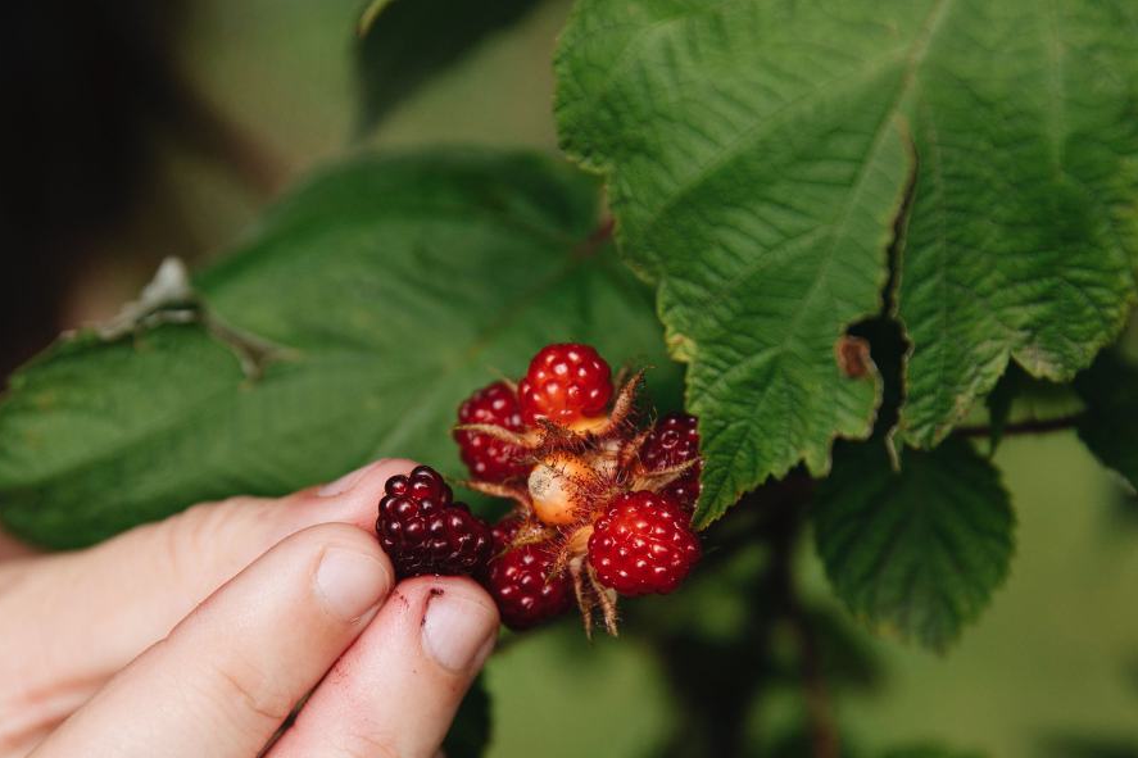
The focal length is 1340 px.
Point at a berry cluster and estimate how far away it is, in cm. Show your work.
Location: (558, 494)
Endpoints: (379, 535), (699, 463)
Apparent size = √((699 - 379)² + (535 - 463)²) = 328 px
Actual size ≈ 3.7 cm
Distance = focal length × actual size / apparent size = 1340 × 3.7 / 328 = 15.1 cm
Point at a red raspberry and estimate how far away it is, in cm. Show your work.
Location: (429, 527)
Endpoints: (384, 489), (480, 567)
Apparent size = √((480 - 384)² + (567 - 489)²) = 124 px
Actual size ≈ 1.4 cm
Distance = focal length × actual size / apparent size = 1340 × 1.4 / 124 = 15.1 cm
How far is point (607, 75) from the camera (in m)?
0.139
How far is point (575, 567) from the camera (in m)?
0.154
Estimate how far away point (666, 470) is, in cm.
15.1
